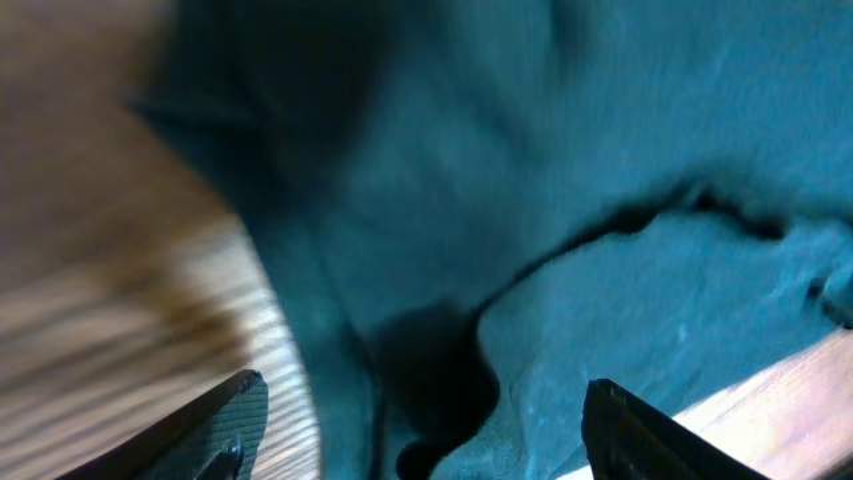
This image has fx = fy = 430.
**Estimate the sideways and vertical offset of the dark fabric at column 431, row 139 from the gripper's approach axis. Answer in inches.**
0.1 in to the right and 2.0 in up

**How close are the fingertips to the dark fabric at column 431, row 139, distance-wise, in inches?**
roughly 2.2 in

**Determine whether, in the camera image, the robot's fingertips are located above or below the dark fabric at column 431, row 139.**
below

